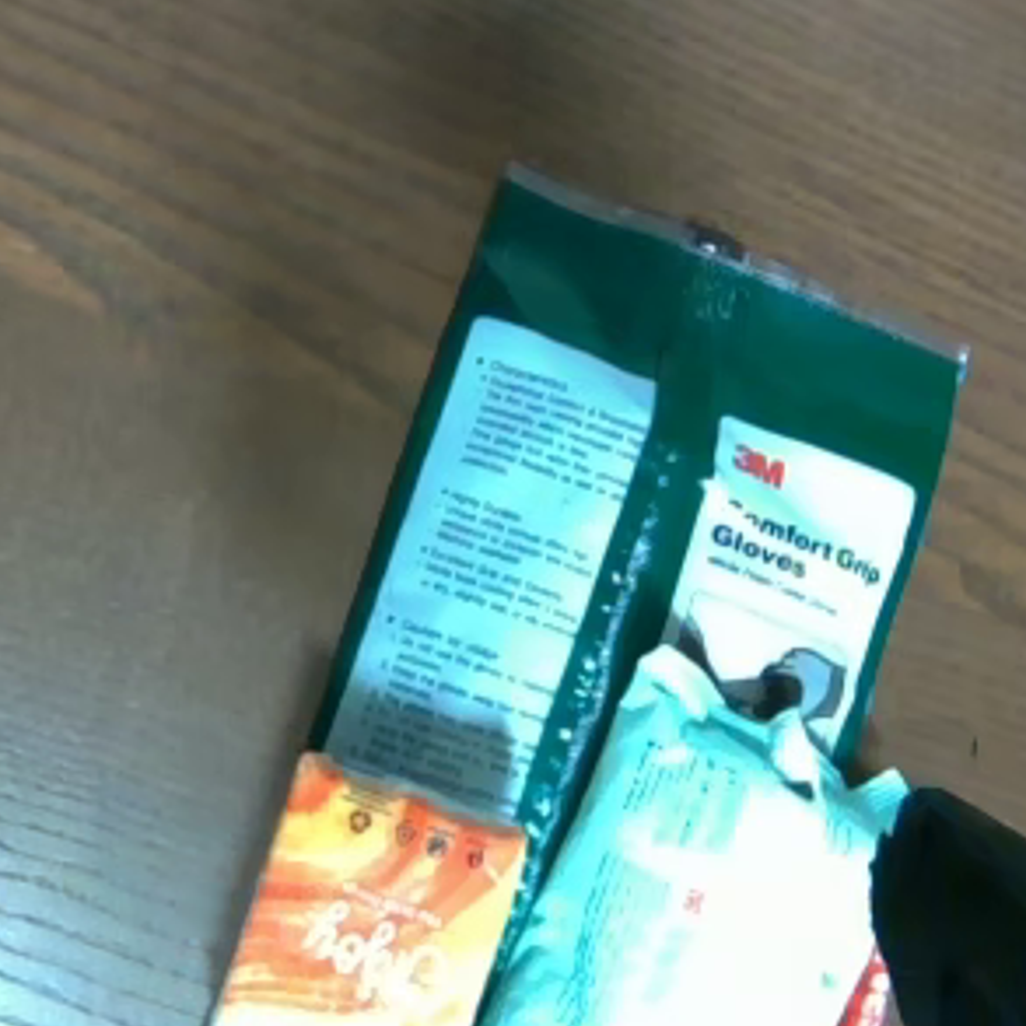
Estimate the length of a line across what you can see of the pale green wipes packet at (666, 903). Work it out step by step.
Actual size ≈ 7.3 cm
Edges: (557, 855), (851, 986)
Size in pixels = sqrt((851 - 557)^2 + (986 - 855)^2) = 322 px
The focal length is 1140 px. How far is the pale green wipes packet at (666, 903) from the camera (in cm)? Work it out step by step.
Distance = focal length * actual size / size in pixels = 1140 * 7.3 / 322 = 25.8 cm
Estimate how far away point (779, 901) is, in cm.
24.9
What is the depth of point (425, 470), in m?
0.28
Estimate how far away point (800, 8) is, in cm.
32.6
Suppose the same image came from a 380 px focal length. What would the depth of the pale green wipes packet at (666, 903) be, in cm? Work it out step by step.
Distance = focal length * actual size / size in pixels = 380 * 7.3 / 322 = 8.6 cm
